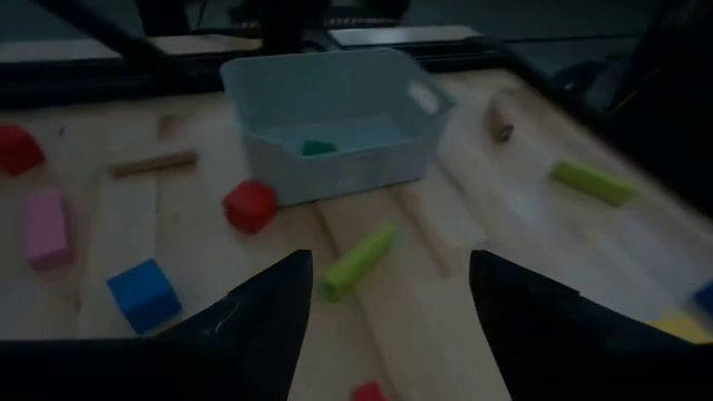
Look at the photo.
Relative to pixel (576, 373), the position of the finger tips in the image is higher.
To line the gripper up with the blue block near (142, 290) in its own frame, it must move 8 cm down.
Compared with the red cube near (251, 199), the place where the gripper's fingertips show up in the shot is lower.
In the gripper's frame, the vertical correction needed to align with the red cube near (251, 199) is 4 cm down.
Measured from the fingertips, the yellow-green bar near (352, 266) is 16 cm away.
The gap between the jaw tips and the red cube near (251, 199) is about 21 cm.
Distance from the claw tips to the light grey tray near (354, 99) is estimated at 34 cm.
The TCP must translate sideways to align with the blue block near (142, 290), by 15 cm to the left.
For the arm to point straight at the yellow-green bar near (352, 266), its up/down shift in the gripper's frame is 8 cm down.
